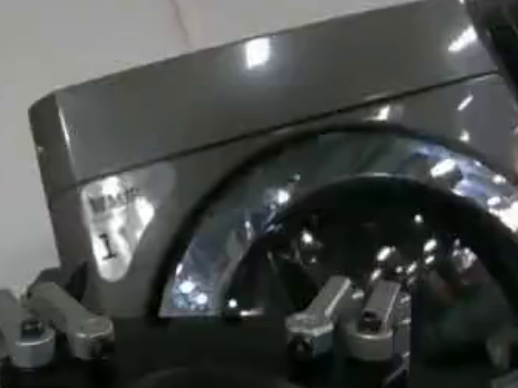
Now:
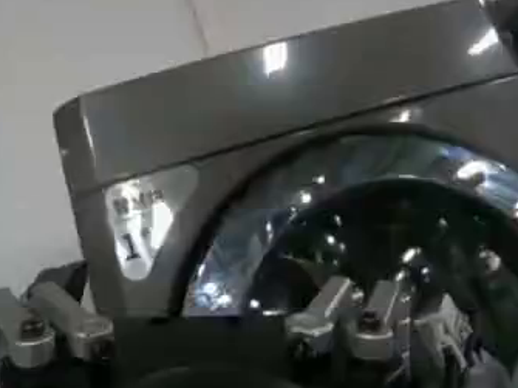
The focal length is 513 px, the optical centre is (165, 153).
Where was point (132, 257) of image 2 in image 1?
[109, 256]
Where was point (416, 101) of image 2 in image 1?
[395, 99]
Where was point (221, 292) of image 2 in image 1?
[199, 292]
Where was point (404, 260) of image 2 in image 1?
[379, 258]
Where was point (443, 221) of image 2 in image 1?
[418, 219]
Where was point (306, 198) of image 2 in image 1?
[285, 196]
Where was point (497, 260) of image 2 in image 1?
[471, 258]
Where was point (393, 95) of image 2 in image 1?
[373, 92]
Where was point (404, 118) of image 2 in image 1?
[383, 116]
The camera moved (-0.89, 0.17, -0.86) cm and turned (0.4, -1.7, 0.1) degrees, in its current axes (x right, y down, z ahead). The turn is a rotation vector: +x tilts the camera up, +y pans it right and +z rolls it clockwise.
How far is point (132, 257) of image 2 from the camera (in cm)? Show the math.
Same point in image 1: (109, 256)
Lens distortion: small
With the camera's turn undone = (109, 256) rotated by (-0.4, 1.7, -0.1) degrees = (124, 260)
Parallax in x = 124 - 132 = -8 px, too small to triangulate
Depth ≈ 61.7 cm
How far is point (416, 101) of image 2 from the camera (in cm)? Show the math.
Same point in image 1: (395, 99)
Lens distortion: small
With the camera's turn undone = (395, 99) rotated by (-0.4, 1.7, -0.1) degrees = (413, 101)
Parallax in x = 413 - 416 = -3 px, too small to triangulate
Depth ≈ 68.8 cm
